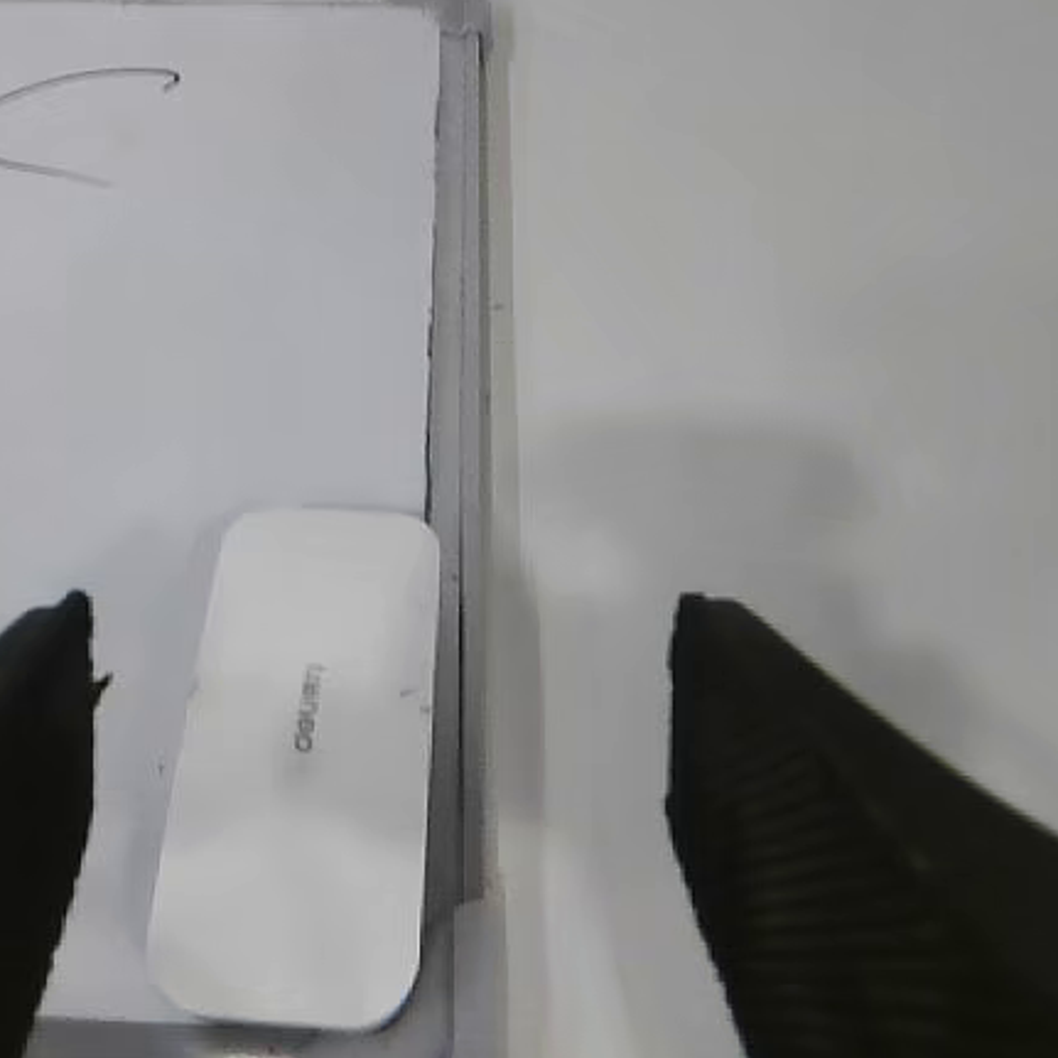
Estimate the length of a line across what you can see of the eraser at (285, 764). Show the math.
Actual size ≈ 6.2 cm
Endpoints: (177, 757), (429, 775)
Size in the image = sqrt((429 - 177)^2 + (775 - 757)^2) = 253 px
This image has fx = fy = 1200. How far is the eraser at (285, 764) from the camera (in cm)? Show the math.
Distance from the camera = focal length * actual size / size in the image = 1200 * 6.2 / 253 = 29.4 cm
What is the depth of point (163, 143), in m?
0.499
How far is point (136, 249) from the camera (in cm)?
46.1
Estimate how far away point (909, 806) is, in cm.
8.2
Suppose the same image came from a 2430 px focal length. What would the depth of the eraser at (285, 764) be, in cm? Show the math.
Distance from the camera = focal length * actual size / size in the image = 2430 * 6.2 / 253 = 59.5 cm
